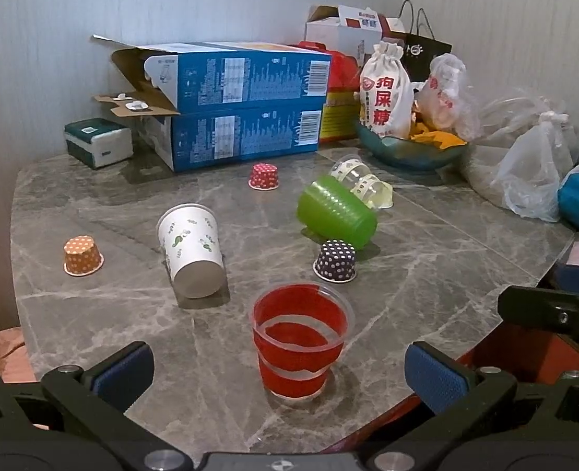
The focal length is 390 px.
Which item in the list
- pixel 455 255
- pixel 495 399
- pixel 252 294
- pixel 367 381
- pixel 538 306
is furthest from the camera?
pixel 455 255

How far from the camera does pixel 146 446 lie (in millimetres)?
60

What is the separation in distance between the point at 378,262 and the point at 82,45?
68.5cm

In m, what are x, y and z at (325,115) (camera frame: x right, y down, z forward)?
(0.076, -0.254, 0.796)

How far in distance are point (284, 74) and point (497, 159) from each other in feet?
1.43

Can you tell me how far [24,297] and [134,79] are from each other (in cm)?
54.2

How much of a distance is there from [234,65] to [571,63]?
2.734 ft

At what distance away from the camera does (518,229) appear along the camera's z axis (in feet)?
1.92

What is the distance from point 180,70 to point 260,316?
1.412ft

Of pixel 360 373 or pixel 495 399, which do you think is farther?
pixel 360 373

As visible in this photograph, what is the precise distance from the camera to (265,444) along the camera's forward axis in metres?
0.25

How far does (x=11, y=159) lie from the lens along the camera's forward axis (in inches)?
25.16

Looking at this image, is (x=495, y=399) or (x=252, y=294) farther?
(x=252, y=294)

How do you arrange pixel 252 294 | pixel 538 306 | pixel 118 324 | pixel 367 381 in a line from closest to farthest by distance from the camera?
pixel 538 306 < pixel 367 381 < pixel 118 324 < pixel 252 294

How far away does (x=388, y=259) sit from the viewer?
473 mm

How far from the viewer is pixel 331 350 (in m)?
0.25

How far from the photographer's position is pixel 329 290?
29.7 centimetres

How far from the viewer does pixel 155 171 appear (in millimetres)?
641

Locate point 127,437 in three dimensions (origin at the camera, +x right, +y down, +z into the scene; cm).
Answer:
(-3.1, 3.8, 6.2)

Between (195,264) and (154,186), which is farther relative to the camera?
(154,186)

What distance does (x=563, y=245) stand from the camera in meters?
0.56

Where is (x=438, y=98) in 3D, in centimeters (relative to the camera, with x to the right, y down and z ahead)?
(28.7, -26.5, 68.1)

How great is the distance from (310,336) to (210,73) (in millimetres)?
458
